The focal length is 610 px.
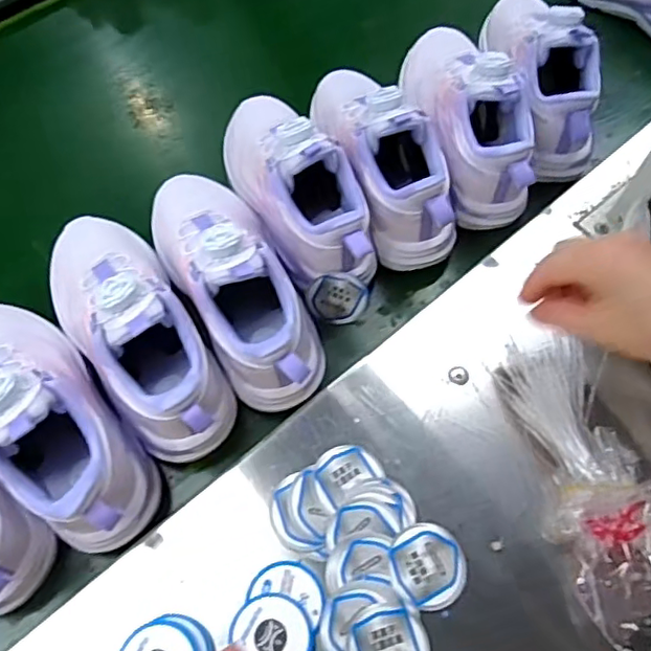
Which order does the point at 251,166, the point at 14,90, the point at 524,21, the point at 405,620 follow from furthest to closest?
the point at 14,90, the point at 524,21, the point at 251,166, the point at 405,620

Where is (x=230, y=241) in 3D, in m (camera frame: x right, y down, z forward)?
(-0.065, -0.058, 0.413)

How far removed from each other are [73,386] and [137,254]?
0.378 feet

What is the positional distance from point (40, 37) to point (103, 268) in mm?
373

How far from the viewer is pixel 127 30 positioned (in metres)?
0.67

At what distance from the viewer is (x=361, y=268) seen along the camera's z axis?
1.601 feet

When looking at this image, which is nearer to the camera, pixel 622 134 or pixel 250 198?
pixel 250 198

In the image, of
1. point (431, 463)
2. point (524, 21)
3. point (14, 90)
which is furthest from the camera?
point (14, 90)

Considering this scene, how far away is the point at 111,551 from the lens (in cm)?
42.1

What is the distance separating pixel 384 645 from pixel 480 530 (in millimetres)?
93

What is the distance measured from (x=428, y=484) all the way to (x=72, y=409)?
0.788 feet

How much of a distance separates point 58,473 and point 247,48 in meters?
0.49

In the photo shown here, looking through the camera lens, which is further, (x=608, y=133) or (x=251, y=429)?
(x=608, y=133)

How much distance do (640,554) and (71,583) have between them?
0.37m

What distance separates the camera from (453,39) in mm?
578

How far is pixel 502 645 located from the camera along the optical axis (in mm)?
555

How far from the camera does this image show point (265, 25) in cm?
68.0

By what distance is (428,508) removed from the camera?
41.4 cm

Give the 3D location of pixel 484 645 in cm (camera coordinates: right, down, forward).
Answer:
(14.1, 28.4, 56.5)

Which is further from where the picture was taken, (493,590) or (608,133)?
(608,133)

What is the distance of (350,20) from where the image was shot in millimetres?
682

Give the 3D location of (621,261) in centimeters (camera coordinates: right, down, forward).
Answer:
(16.5, -3.6, 34.4)

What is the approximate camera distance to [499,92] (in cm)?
47.1
